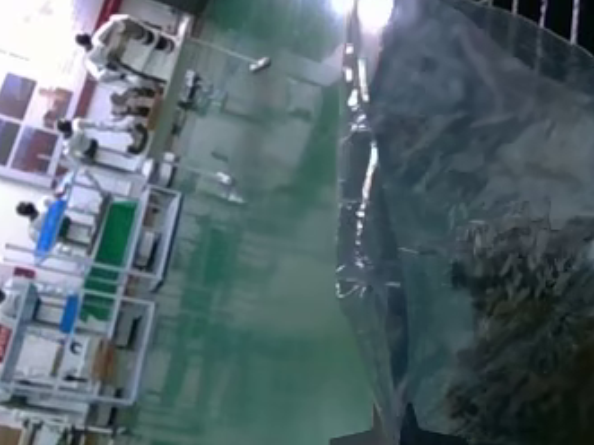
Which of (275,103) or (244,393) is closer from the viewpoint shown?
(244,393)

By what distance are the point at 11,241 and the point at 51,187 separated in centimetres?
62.6

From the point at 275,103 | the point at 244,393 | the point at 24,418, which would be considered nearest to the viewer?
the point at 244,393

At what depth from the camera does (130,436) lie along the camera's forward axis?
20.233ft

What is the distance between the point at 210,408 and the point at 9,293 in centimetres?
295.0

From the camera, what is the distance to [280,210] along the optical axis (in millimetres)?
4032

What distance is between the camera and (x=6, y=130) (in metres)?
7.18

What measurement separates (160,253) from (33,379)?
146.5 cm

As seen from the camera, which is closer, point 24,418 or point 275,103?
point 275,103

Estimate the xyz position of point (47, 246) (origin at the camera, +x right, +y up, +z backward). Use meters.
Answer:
(-2.165, -0.200, -6.419)

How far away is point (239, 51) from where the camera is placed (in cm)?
622.7

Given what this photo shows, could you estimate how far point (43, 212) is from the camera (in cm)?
692.8

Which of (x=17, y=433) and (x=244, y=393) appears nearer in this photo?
(x=244, y=393)

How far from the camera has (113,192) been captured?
6675 millimetres

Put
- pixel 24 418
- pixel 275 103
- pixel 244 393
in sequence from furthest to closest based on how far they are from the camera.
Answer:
pixel 24 418 → pixel 275 103 → pixel 244 393

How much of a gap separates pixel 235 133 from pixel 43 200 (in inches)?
101.80

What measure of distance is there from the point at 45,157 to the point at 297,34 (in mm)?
3603

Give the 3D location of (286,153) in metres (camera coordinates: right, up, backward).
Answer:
(-0.059, 0.418, -4.246)

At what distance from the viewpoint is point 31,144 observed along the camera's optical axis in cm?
722.0

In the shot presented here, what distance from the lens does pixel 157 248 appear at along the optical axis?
665.0cm

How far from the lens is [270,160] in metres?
4.53

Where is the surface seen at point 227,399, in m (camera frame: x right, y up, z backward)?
(-0.378, -0.974, -4.047)

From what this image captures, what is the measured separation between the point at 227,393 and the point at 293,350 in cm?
89.8
